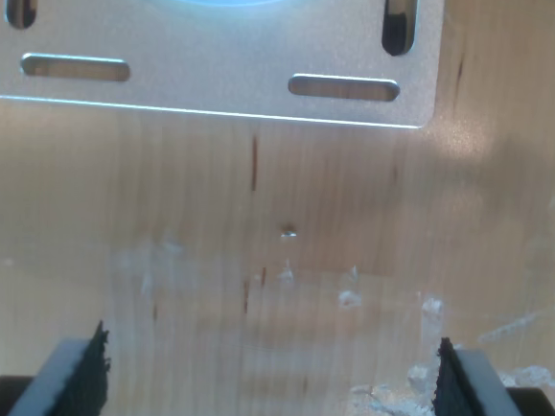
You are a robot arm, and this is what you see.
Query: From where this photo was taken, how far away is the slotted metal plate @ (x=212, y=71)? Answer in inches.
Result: ~6.5 inches
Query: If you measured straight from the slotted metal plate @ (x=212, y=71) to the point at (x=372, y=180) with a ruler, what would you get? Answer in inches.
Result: ~2.2 inches
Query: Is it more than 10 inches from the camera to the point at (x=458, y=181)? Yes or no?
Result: no
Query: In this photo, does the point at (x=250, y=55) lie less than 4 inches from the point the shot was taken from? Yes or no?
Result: no
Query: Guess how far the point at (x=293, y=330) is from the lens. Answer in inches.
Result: ~6.9 inches
